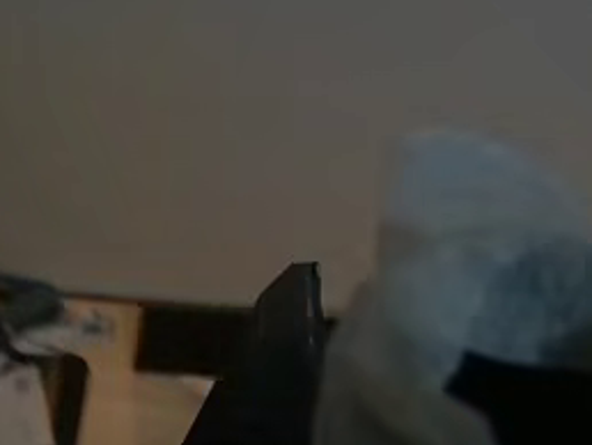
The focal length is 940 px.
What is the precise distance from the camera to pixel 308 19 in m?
0.413

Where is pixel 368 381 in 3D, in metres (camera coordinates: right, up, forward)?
(0.005, -0.012, 0.070)

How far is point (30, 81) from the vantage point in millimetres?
486

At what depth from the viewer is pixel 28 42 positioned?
1.467ft

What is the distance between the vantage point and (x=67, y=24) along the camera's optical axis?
42.8cm

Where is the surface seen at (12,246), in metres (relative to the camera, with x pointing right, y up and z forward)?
(-0.249, -0.021, 0.821)

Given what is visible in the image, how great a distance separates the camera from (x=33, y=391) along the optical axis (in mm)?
983

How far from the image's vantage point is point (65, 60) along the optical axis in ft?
1.521

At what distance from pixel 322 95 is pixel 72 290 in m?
0.539

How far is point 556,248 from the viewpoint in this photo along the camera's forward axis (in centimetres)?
7.9

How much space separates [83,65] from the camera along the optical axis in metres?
0.465

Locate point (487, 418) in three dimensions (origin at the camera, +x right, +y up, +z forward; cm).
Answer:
(1.5, -1.6, 7.4)

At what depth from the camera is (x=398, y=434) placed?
6.6cm
